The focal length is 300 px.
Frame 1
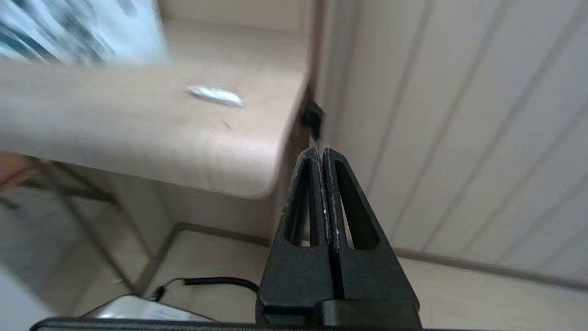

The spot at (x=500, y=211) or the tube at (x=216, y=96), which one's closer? tube at (x=216, y=96)
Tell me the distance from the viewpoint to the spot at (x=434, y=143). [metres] 0.67
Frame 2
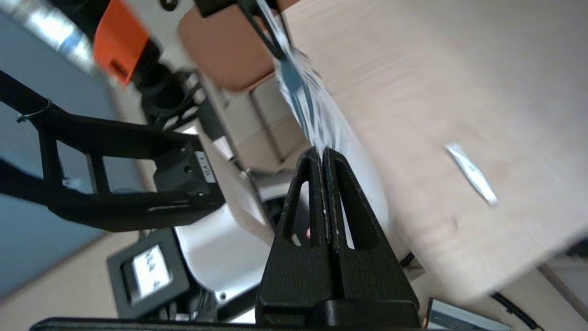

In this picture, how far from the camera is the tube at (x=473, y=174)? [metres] 0.32
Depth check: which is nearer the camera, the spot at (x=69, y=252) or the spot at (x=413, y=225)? spot at (x=413, y=225)
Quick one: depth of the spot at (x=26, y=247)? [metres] 1.21
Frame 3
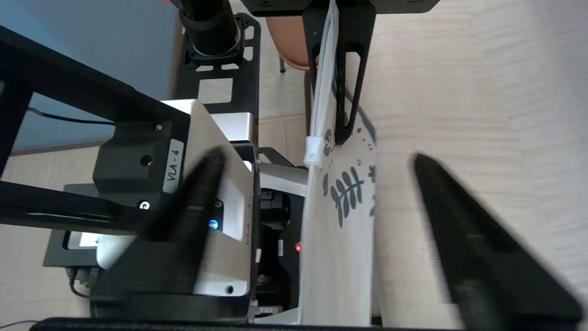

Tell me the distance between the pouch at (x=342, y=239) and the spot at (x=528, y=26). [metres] 0.32
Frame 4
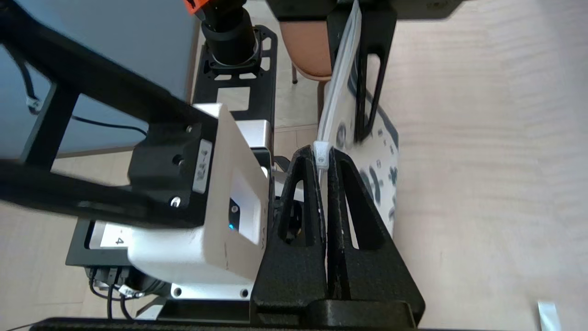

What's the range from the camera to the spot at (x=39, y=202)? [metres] 0.14
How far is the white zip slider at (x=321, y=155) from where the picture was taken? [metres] 0.12
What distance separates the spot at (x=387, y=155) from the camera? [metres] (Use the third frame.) 0.28
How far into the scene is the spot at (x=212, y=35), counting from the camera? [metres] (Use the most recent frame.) 0.50
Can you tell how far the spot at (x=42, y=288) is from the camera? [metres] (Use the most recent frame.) 1.20
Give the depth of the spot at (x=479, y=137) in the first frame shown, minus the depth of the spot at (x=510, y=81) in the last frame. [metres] 0.34
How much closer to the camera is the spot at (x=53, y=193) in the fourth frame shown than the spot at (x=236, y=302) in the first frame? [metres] 0.76
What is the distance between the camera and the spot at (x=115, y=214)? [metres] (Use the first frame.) 1.12
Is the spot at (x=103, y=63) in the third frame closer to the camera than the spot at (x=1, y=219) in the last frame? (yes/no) Yes.
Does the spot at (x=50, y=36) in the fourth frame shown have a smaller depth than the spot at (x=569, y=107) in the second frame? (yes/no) Yes.
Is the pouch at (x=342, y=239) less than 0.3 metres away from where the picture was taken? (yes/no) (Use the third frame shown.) Yes.
